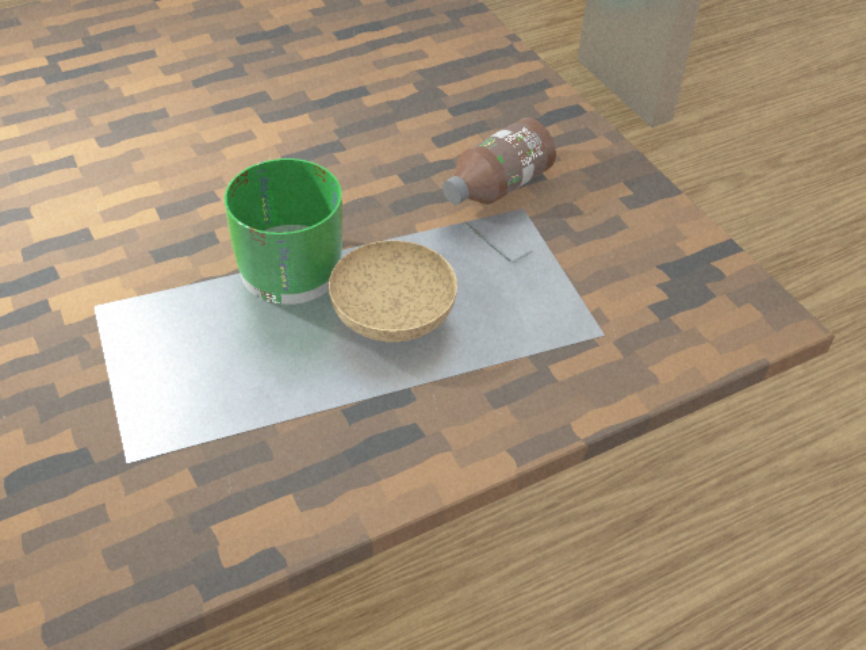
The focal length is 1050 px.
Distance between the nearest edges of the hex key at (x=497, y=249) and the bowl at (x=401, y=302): 0.09 m
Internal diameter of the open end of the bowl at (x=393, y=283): 0.13 m
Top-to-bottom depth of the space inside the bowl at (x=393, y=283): 0.04 m
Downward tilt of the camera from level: 47°
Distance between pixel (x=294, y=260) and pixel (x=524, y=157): 0.31 m
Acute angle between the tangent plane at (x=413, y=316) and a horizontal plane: 0°
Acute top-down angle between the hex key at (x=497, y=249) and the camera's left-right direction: 51°
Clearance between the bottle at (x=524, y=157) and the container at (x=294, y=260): 0.14 m
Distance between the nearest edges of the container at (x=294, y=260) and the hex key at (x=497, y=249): 0.15 m
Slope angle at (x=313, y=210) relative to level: 86°
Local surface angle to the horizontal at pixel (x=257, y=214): 86°
